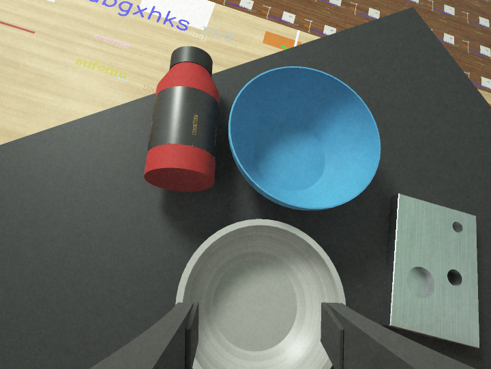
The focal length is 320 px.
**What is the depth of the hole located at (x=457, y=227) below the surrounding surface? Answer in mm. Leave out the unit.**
6

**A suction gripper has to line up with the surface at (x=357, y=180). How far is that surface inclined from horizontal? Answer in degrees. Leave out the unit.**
67

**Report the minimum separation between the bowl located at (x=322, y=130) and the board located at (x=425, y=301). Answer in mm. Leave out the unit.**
41

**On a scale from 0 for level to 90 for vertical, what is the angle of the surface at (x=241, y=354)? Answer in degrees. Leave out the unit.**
28

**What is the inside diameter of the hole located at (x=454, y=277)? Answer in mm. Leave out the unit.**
11

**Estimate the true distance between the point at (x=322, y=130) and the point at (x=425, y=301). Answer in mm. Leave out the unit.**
139

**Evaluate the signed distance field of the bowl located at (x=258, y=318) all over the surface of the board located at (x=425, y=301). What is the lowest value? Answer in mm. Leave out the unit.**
41

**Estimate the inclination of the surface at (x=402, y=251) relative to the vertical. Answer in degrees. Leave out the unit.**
90

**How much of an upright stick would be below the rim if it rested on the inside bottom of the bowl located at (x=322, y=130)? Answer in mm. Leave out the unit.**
38

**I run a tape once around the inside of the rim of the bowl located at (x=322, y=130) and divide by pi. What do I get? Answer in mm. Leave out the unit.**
100

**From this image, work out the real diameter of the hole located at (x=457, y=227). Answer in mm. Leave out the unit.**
8

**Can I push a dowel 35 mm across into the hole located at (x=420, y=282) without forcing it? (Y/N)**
N

